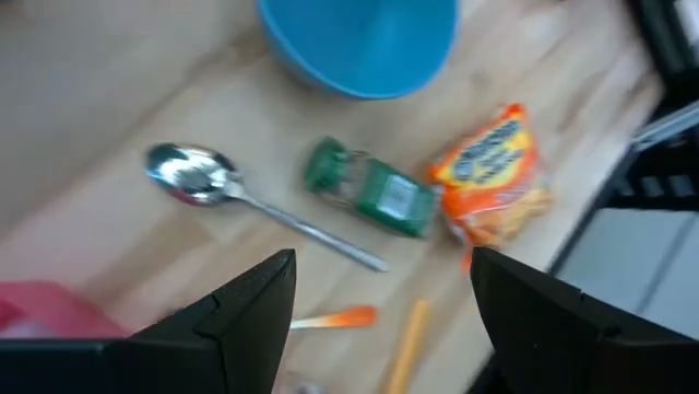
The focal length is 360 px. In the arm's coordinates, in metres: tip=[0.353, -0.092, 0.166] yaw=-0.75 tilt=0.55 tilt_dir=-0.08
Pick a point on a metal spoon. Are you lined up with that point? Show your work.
Metal spoon: at (224, 191)
Where the gripper would land: (266, 221)
Gap right in the image ≈ -0.030 m
Gap up in the image ≈ 0.022 m
Image right, in the arm's axes = (cos(yaw), sin(yaw)) = (cos(-0.75), sin(-0.75)) = (0.732, -0.682)
Image up, in the arm's axes = (-sin(yaw), cos(yaw)) = (0.682, 0.732)
Move = gap right × image right + gap up × image up = -0.030 × (0.732, -0.682) + 0.022 × (0.682, 0.732) = (-0.007, 0.037) m
New position = tip + move = (0.353, -0.092) + (-0.007, 0.037) = (0.346, -0.055) m
Distance to move = √((-0.007)² + 0.037²) = 0.038 m
Lined up (within 0.02 m)? 0.038 ≥ 0.02, so no
